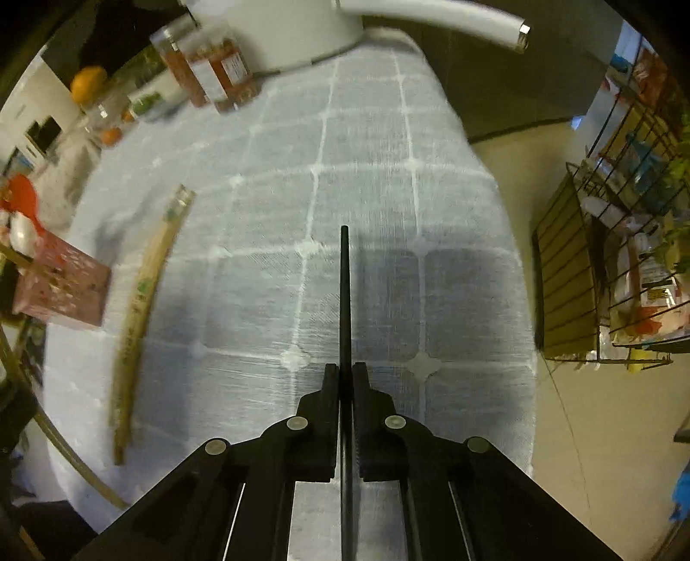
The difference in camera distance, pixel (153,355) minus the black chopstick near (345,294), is 0.026 m.
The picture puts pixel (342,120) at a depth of 0.195 m.
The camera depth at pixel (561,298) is 0.321 m.
